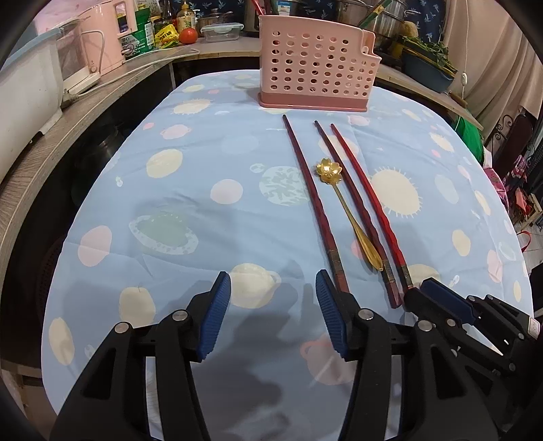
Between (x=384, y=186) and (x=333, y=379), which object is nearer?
(x=333, y=379)

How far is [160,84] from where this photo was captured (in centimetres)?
42.5

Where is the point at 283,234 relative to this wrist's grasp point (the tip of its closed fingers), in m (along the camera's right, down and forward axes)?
(0.010, -0.023, 0.035)

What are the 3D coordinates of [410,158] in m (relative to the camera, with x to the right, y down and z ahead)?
(0.190, -0.084, 0.232)

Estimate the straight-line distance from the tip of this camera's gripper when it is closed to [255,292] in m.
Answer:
0.022

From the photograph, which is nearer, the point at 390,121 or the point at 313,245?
the point at 313,245

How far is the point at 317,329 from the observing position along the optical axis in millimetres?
126

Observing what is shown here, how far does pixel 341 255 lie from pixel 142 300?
160 millimetres

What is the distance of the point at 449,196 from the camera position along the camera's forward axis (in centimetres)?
20.0

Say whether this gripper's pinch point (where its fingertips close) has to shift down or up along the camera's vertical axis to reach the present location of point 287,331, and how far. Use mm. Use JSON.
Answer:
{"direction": "down", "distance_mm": 40}

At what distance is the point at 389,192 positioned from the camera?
0.196 meters

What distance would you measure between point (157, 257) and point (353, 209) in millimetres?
175

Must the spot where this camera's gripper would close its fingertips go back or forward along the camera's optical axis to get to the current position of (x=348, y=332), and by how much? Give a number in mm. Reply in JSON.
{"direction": "back", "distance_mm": 61}

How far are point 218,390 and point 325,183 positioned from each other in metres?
0.199

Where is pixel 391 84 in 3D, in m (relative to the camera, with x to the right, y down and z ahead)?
(0.351, -0.399, 0.446)

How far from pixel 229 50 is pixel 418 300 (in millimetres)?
644

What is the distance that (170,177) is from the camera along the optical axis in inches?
7.71

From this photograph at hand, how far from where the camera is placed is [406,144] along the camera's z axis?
0.827 ft

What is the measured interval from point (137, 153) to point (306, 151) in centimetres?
21.3

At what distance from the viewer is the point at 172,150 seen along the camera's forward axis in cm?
22.1

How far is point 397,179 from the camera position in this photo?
0.208 meters

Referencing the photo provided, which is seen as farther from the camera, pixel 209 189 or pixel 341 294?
pixel 209 189

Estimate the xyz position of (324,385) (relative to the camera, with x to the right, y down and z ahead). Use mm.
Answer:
(35, 110, 104)

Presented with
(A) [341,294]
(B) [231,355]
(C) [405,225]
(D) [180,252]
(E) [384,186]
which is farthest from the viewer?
(E) [384,186]

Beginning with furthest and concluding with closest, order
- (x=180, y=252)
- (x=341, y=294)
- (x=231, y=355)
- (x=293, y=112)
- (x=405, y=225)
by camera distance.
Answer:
(x=293, y=112) → (x=405, y=225) → (x=180, y=252) → (x=231, y=355) → (x=341, y=294)

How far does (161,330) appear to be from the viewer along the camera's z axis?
0.215 feet

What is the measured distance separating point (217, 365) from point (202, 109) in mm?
325
